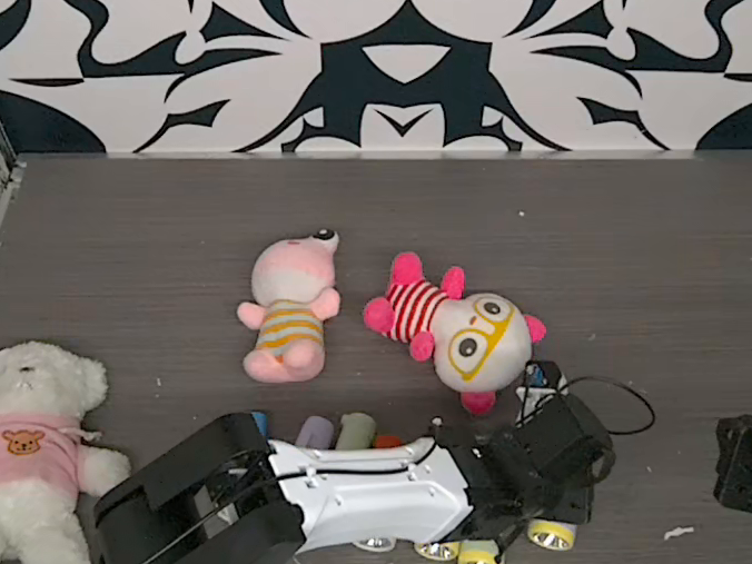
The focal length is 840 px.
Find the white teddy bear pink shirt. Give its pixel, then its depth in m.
(16, 476), 0.839 m
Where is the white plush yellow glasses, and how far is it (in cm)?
(477, 344), 94.3 cm
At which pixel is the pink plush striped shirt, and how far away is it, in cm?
(294, 278), 100.6 cm
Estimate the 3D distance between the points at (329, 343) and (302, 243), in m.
0.129
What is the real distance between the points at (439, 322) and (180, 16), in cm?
51.4
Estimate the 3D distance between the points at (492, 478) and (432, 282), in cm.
37.7
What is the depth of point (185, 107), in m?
1.202
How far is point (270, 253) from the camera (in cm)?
103.1
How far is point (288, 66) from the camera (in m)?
1.153
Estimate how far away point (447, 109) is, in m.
1.211
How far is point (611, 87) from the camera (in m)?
1.183
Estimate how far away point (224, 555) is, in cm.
47.5
